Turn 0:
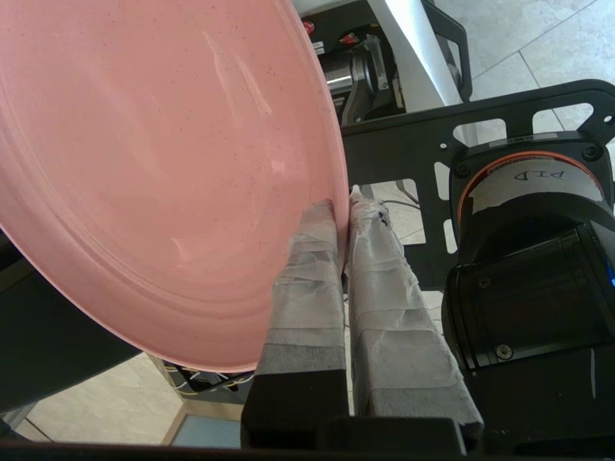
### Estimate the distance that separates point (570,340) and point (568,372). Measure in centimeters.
Approximately 1.4 cm

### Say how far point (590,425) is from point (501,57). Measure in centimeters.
Approximately 100.9 cm

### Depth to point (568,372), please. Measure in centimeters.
Approximately 17.3 cm

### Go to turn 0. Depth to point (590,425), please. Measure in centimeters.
Approximately 16.4 cm

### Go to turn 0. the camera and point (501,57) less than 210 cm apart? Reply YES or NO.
YES

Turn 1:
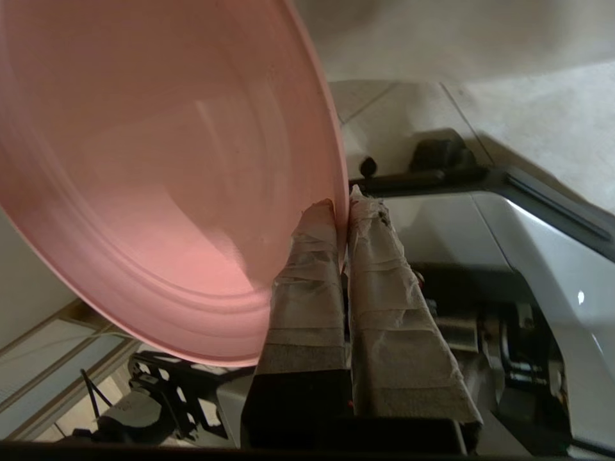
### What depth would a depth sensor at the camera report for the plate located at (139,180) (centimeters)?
Approximately 20.4 cm

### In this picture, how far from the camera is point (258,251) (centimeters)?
Approximately 19.3 cm

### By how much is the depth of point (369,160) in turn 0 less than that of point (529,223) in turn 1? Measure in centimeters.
7.5 cm

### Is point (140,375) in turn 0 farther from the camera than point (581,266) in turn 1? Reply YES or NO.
YES

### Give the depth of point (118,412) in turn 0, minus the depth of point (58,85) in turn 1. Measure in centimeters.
284.8 cm

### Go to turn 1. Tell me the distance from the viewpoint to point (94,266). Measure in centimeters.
Approximately 21.4 cm

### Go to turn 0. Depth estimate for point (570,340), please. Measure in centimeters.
Approximately 17.4 cm

